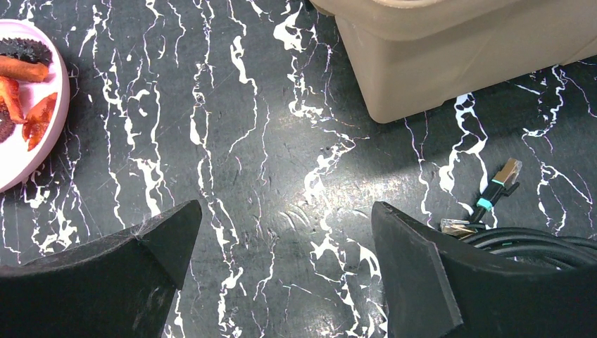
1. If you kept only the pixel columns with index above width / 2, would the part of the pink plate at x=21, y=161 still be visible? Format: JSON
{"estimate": "no"}
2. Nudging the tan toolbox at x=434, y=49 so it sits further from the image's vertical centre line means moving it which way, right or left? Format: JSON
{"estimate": "right"}
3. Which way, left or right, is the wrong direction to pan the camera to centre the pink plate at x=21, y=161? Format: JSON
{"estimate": "right"}
